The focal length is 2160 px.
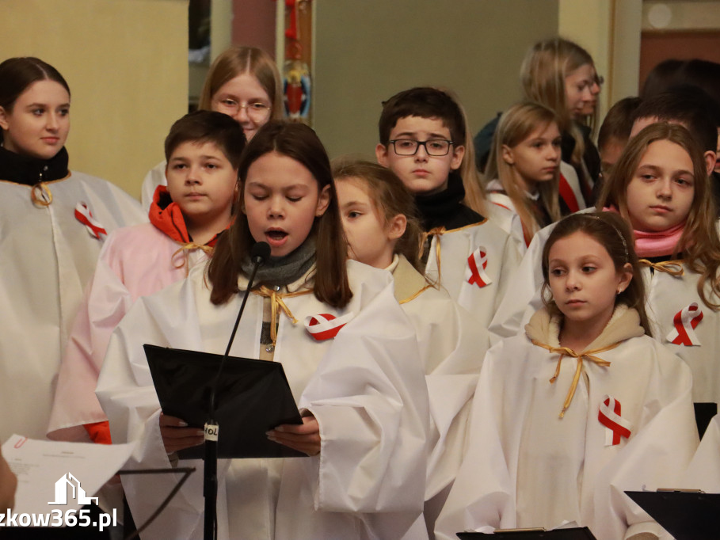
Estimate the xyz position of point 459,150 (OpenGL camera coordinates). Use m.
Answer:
(0.45, 0.54, -9.80)

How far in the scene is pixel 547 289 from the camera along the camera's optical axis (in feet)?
27.7

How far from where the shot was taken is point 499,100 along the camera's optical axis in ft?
50.4

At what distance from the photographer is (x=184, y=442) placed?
6013mm

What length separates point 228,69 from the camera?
1011 cm

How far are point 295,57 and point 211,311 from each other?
8085 millimetres

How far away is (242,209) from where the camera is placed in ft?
22.3

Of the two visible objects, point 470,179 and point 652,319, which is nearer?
point 652,319

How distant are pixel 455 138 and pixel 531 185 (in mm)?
1557

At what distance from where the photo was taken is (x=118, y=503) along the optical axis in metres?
8.39

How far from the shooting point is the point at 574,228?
7.58 meters

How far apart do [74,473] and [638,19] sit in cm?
1134

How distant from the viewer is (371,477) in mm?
6172

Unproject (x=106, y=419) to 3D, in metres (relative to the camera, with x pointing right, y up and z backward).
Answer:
(-0.95, -0.56, -8.05)

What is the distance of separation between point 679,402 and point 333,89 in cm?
843

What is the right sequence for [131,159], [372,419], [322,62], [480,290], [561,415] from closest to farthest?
[372,419] → [561,415] → [480,290] → [131,159] → [322,62]

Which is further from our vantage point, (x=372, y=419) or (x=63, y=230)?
(x=63, y=230)

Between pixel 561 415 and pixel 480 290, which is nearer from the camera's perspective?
pixel 561 415

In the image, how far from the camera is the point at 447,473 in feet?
24.8

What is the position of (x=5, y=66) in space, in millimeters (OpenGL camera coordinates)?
(-1594, 918, -9695)

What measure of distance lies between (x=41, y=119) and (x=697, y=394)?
3206mm

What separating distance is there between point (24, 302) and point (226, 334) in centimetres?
298

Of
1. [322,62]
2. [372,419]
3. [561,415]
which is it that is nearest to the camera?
[372,419]
